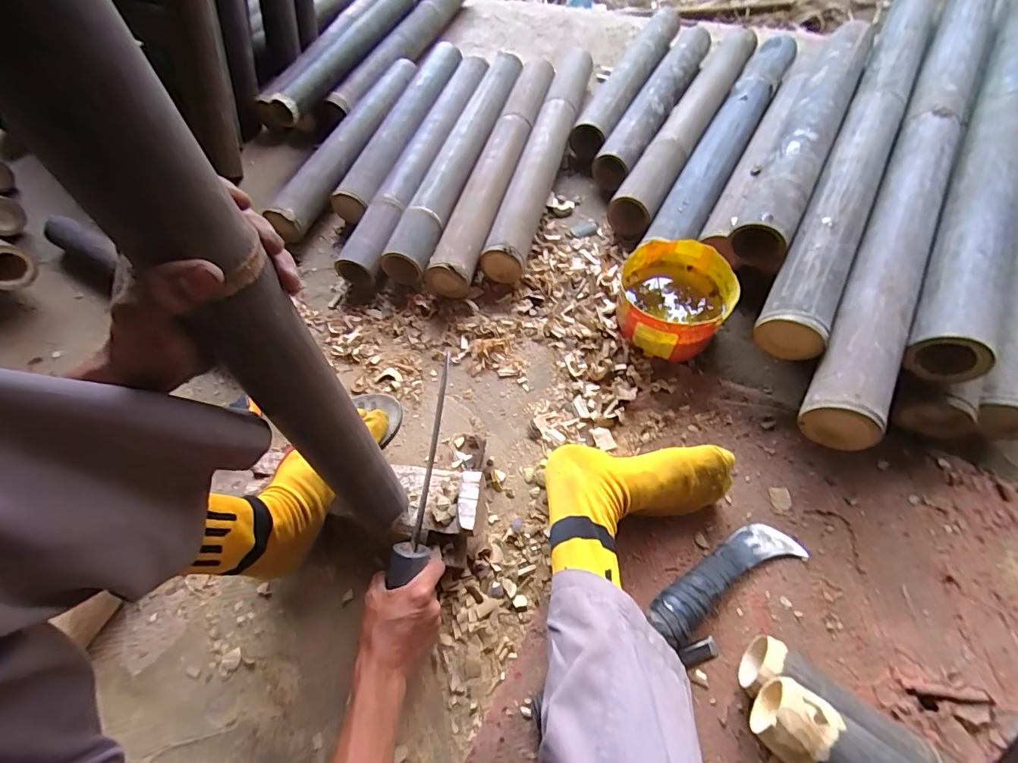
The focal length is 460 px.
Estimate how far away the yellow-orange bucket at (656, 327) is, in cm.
65.9
